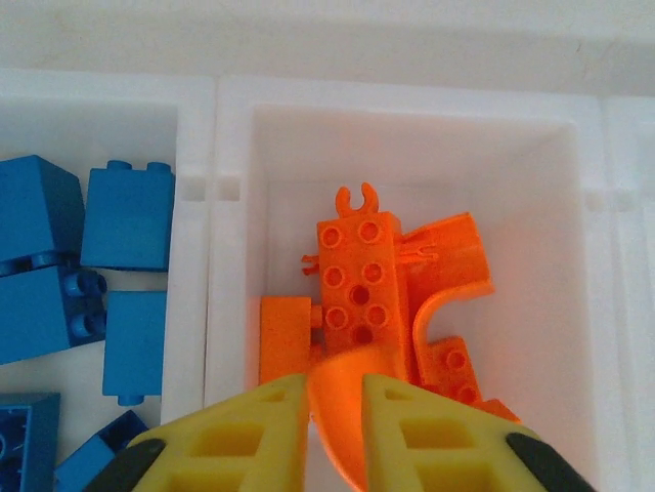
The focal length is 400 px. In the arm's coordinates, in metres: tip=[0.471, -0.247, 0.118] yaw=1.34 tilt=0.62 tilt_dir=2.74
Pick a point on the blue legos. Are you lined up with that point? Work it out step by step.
Blue legos: pixel (128, 215)
Going straight down, the gripper lands at: (315, 362)
Error right in the image: about -0.072 m
Error up in the image: about 0.056 m
Image right, in the arm's axes = (cos(yaw), sin(yaw)) = (cos(1.34), sin(1.34)) = (0.229, 0.973)
Image up, in the arm's axes = (-sin(yaw), cos(yaw)) = (-0.973, 0.229)
Move = error right * image right + error up * image up = -0.072 * (0.229, 0.973) + 0.056 * (-0.973, 0.229) = (-0.071, -0.057) m
New position = tip + move = (0.471, -0.247) + (-0.071, -0.057) = (0.400, -0.304) m
Length of the move = sqrt((-0.071)^2 + (-0.057)^2) = 0.091 m
Lined up (within 0.02 m)? 0.091 >= 0.02, so no
